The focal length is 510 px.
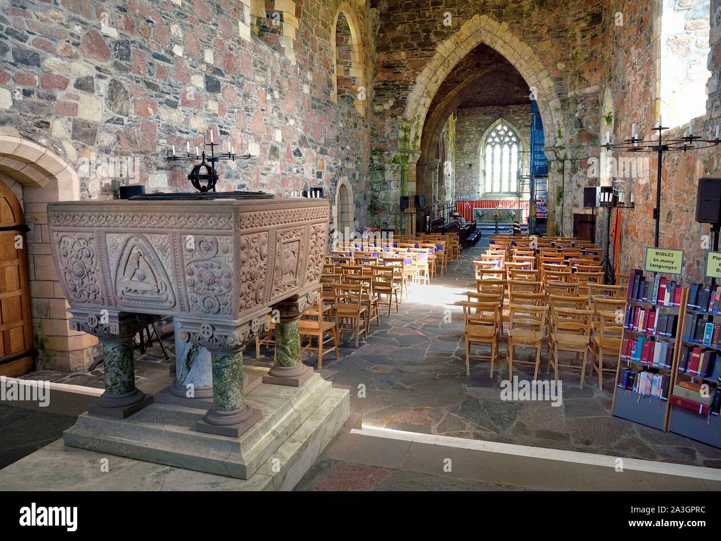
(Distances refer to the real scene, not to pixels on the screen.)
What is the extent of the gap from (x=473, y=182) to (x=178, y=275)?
29.8m

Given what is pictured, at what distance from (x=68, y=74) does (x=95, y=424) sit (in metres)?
3.84

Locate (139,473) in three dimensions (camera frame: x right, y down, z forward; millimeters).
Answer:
(-1138, 1049, 2660)

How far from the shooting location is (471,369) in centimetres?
584

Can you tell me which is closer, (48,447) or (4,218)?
(48,447)

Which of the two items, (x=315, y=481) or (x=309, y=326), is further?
(x=309, y=326)

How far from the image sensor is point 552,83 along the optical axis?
15.4 metres

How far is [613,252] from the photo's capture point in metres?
11.9

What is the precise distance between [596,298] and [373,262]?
5.21 m

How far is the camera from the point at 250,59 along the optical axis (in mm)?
8908

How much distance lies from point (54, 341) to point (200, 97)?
3.98m

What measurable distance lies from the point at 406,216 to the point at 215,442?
14817 mm

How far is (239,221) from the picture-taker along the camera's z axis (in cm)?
250

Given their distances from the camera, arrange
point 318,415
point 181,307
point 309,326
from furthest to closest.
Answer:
point 309,326
point 318,415
point 181,307

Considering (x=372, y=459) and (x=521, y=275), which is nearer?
(x=372, y=459)

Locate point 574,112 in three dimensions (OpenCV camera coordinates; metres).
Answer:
(6.35, -4.67, 15.22)

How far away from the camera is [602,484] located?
2883 mm

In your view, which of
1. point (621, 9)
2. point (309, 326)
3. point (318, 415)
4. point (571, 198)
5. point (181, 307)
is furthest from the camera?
point (571, 198)

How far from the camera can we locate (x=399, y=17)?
1636 cm

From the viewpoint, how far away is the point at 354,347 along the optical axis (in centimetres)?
668

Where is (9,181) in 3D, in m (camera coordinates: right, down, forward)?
(-3.42, -0.87, 5.03)

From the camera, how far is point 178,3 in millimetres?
6894

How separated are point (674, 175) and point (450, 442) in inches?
223
